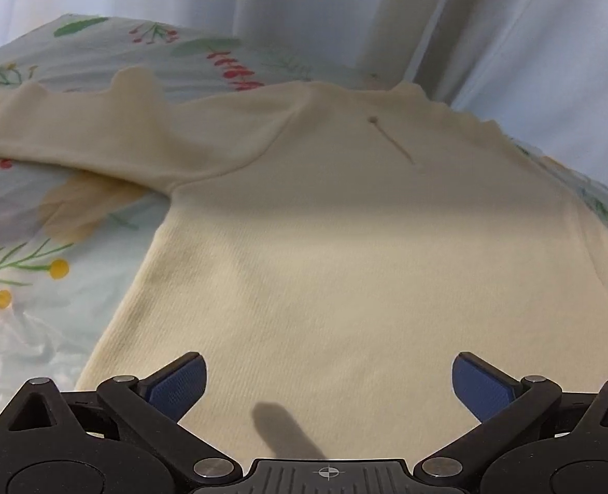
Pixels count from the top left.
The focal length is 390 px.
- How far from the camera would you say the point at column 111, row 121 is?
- I'd say 28.4 cm.
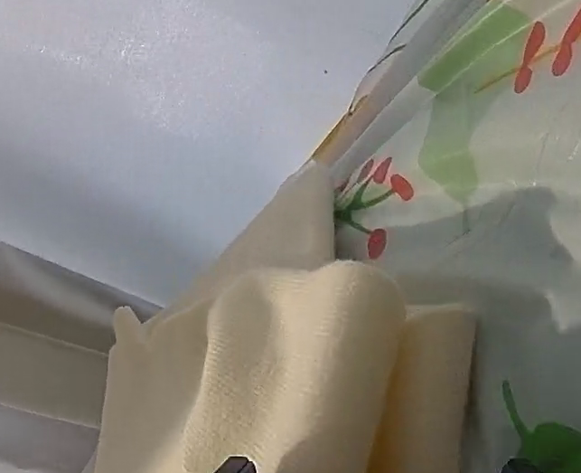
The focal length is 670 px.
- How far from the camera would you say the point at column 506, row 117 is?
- I'd say 19.4 cm.
